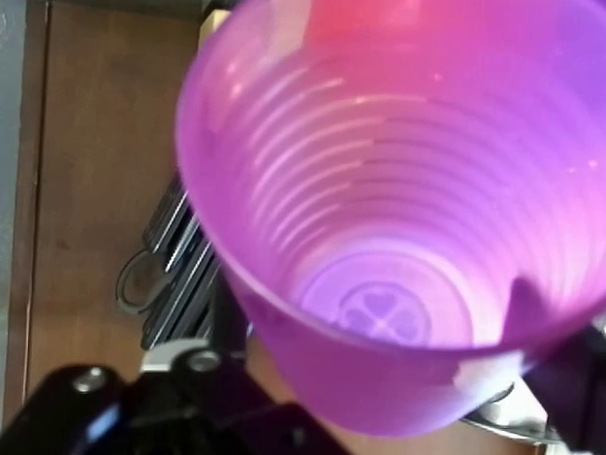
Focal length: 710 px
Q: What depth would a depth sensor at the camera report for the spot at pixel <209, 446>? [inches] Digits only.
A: 4.3
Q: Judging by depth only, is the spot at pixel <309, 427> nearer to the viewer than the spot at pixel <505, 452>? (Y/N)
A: Y
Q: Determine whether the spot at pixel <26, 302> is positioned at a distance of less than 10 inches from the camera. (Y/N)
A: N
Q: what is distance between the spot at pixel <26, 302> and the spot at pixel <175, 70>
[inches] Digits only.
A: 10.9
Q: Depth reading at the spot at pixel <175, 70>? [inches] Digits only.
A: 27.7
